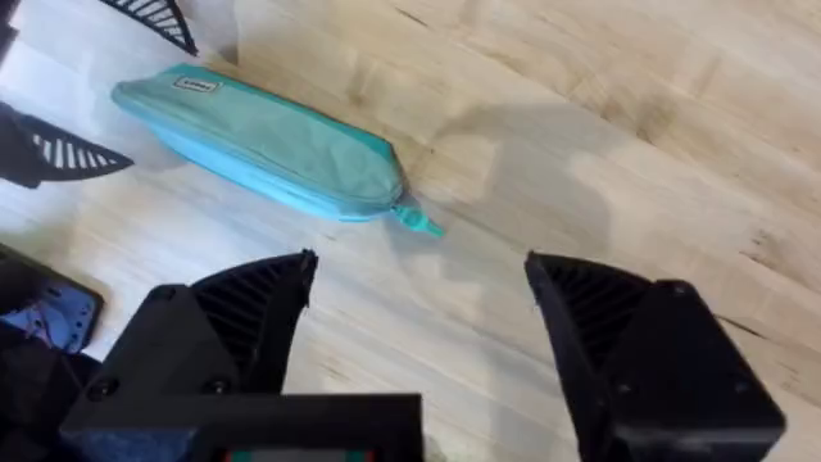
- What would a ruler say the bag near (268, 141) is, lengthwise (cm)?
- Around 26.6 cm, longest side.
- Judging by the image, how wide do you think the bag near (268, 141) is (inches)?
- 3.1 in wide.
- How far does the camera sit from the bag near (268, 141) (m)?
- Its depth is about 0.360 m.
